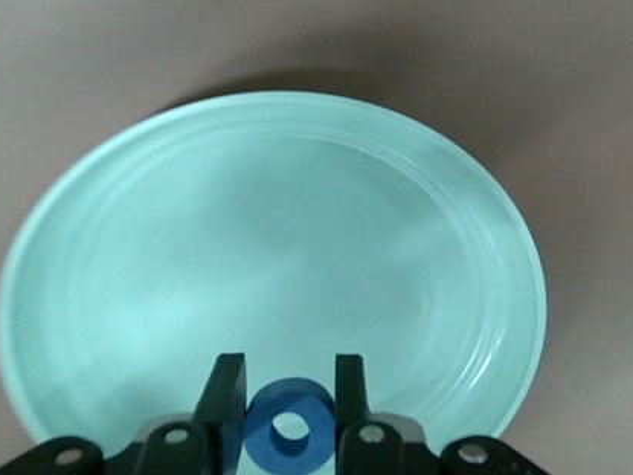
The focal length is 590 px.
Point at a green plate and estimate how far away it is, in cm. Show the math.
Pixel: (292, 229)
Endpoints: (2, 273), (540, 270)
Size in pixels = sqrt((540 - 2)^2 + (273 - 270)^2) = 538 px
Actual size: about 18.6 cm
Depth = focal length * actual size / size in pixels = 590 * 18.6 / 538 = 20.4 cm
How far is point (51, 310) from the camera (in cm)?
21.5
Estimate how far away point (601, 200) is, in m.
0.233
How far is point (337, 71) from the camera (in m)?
0.206
